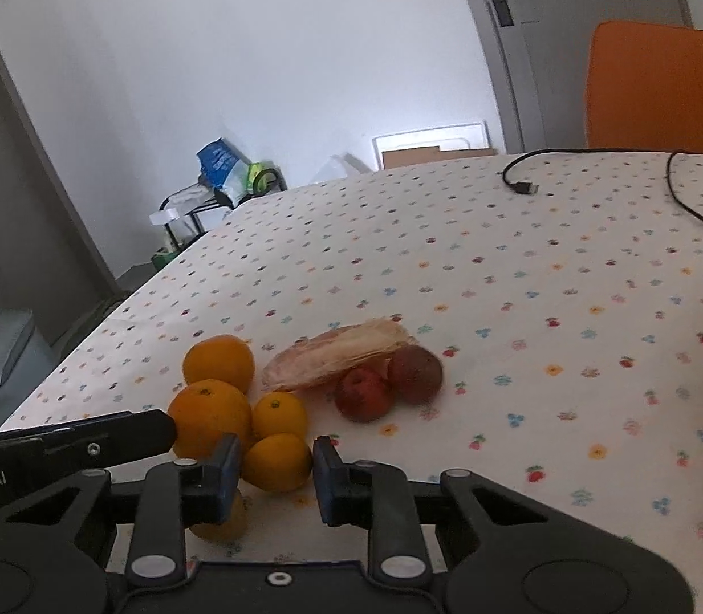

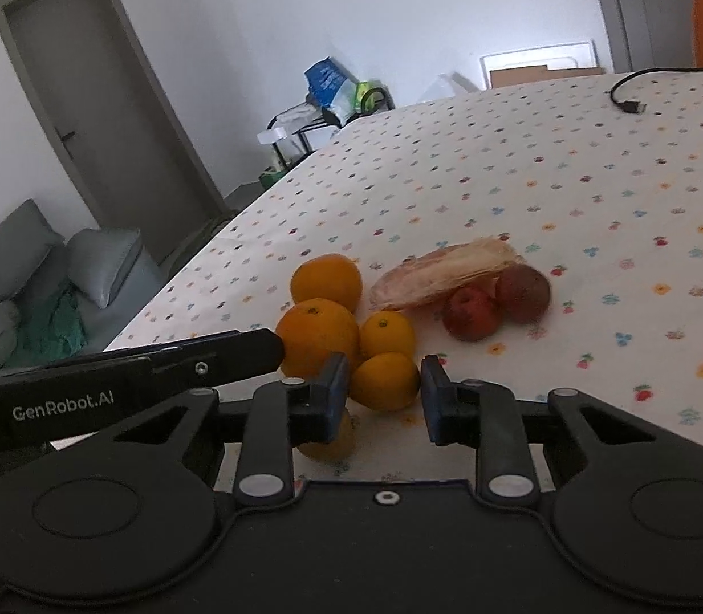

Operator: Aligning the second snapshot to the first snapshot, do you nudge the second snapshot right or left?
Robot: Left
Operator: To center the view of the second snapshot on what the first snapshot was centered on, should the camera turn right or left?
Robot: Right
